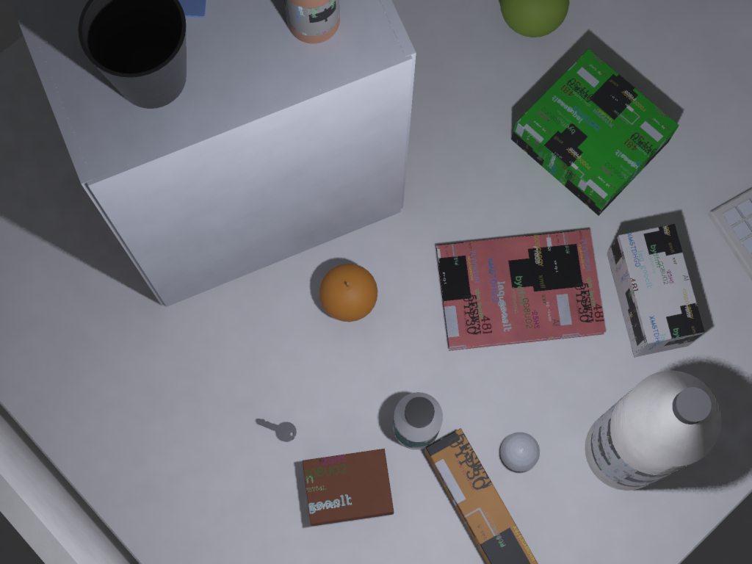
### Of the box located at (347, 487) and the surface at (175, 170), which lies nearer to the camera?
The surface at (175, 170).

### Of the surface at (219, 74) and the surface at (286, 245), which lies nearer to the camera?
The surface at (219, 74).

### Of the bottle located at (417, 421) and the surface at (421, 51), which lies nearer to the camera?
The bottle located at (417, 421).

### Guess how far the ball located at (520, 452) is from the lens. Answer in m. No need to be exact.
Approx. 1.4 meters.

